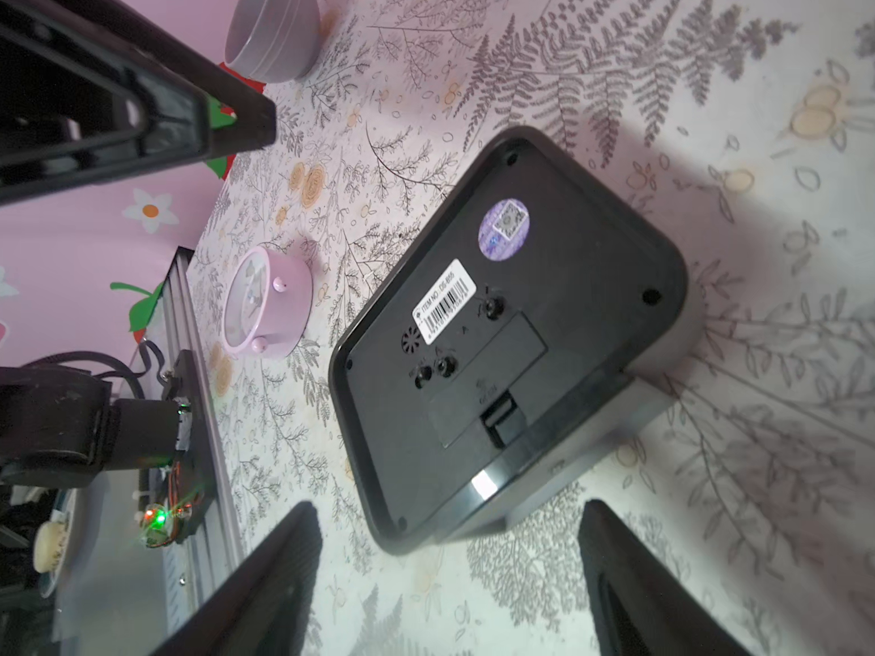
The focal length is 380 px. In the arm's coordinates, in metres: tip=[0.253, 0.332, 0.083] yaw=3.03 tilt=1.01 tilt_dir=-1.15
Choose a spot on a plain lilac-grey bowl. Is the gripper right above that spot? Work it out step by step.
Plain lilac-grey bowl: at (272, 41)
Where the gripper would land: (568, 504)
Gap right in the image ≈ -0.223 m
Gap up in the image ≈ 0.352 m
Image right, in the arm's axes = (cos(yaw), sin(yaw)) = (cos(3.03), sin(3.03)) = (-0.994, 0.111)
Image up, in the arm's axes = (-sin(yaw), cos(yaw)) = (-0.111, -0.994)
Move = gap right × image right + gap up × image up = -0.223 × (-0.994, 0.111) + 0.352 × (-0.111, -0.994) = (0.183, -0.375) m
Goal = tip + move = (0.253, 0.332) + (0.183, -0.375) = (0.436, -0.043) m
Distance to move = √(0.183² + (-0.375)²) = 0.417 m
Lined up (within 0.02 m)? 0.417 ≥ 0.02, so no
